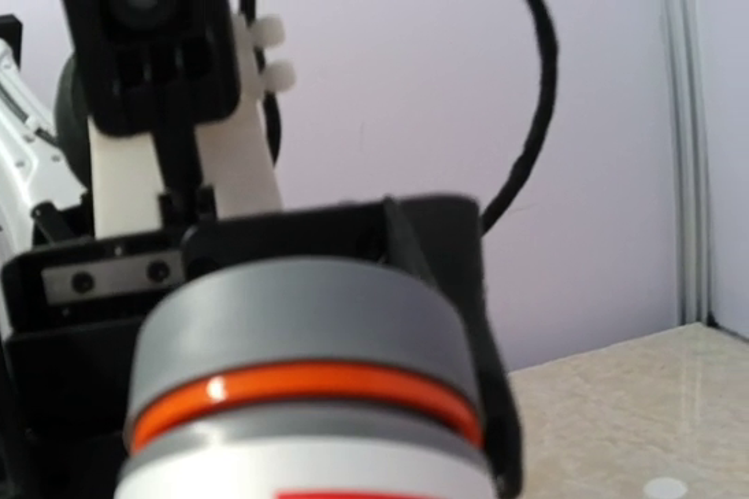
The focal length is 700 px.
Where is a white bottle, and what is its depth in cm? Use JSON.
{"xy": [664, 494], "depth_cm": 43.4}
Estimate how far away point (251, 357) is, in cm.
7.9
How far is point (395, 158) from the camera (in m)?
0.755
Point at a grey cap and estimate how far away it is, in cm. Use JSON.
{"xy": [290, 309], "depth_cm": 8.2}
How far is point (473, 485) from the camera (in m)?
0.078
